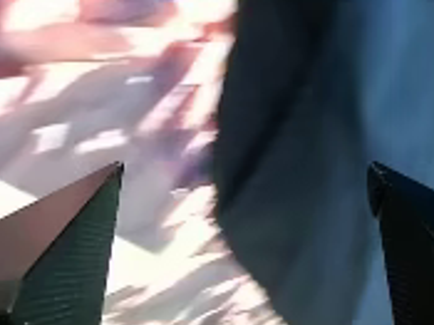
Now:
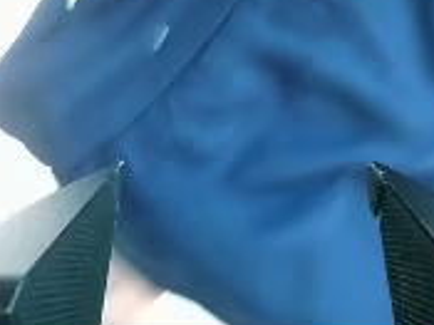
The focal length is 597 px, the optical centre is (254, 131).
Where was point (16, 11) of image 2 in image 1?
out of view
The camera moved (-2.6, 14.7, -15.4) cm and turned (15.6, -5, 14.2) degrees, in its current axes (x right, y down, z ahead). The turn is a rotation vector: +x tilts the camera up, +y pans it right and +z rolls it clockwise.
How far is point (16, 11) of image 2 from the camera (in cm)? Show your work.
Same point in image 1: out of view, so can't triangulate
Depth ≈ 27.3 cm
